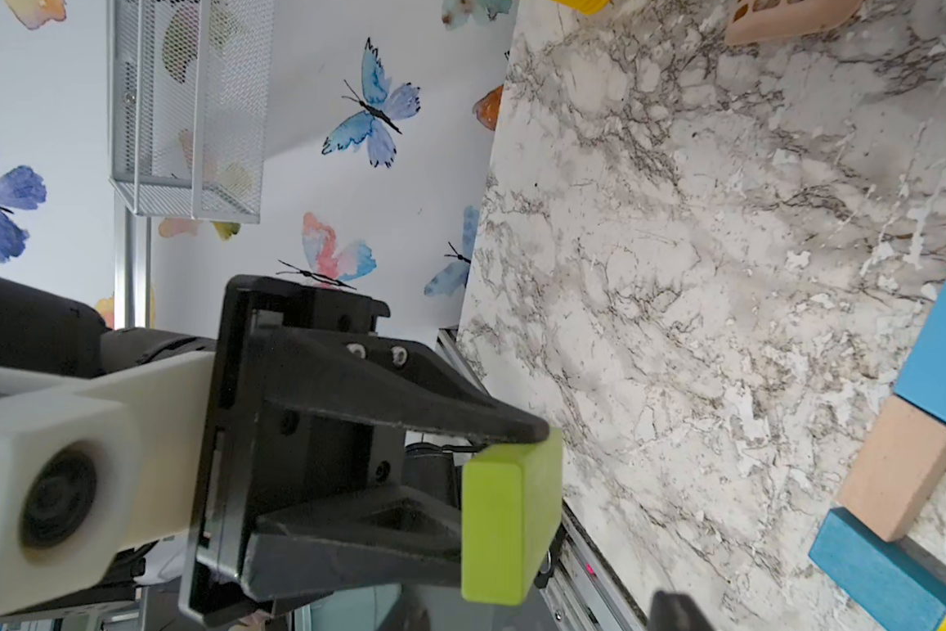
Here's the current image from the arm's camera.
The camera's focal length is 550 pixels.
Guess the length of the tan block. Answer in centimetres.
6 centimeters, roughly.
